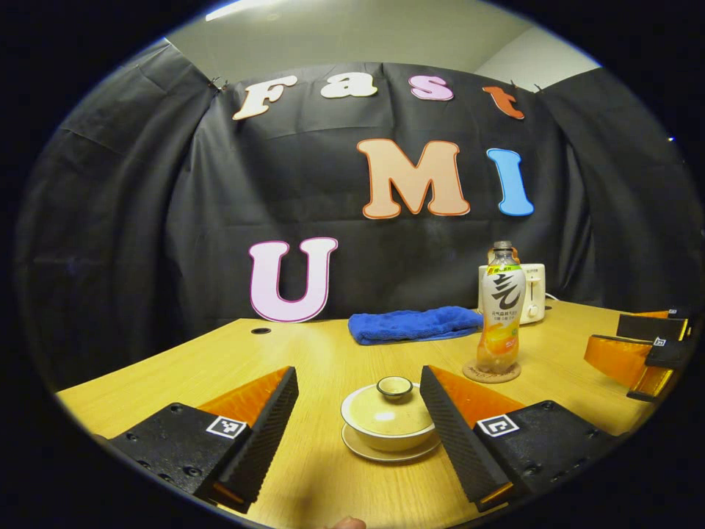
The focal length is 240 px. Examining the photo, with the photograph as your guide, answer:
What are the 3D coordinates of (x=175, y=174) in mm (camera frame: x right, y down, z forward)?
(-732, -426, 697)

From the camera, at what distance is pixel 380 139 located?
28.39 inches

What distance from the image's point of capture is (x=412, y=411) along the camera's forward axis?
13.3 cm

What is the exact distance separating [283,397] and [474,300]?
79.6 cm

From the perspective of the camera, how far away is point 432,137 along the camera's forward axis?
72.2 cm

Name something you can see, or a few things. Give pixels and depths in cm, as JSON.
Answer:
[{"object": "lidded teacup", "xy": [390, 419], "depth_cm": 12.9}]

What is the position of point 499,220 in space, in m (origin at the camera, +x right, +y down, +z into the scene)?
(0.546, -0.191, 0.737)

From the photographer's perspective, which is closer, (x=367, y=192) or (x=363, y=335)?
(x=363, y=335)

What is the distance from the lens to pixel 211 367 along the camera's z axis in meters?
0.317

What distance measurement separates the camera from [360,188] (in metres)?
0.754

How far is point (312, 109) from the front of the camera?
754 mm

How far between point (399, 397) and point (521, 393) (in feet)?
0.665

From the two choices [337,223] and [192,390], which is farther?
[337,223]

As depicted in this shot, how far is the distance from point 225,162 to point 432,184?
2.742ft

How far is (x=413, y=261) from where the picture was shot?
2.511 feet

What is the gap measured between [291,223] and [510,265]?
0.718m

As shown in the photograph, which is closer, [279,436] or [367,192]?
[279,436]

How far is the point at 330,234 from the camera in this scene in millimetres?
792
